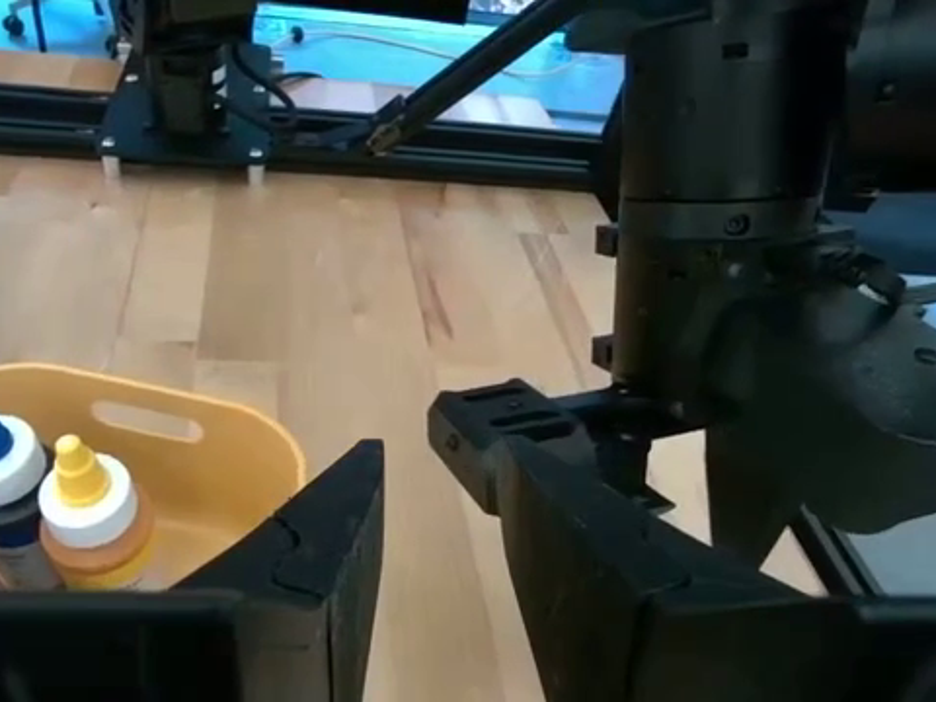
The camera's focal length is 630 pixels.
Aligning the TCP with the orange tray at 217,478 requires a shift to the left.
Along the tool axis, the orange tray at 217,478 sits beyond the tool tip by 14 cm.
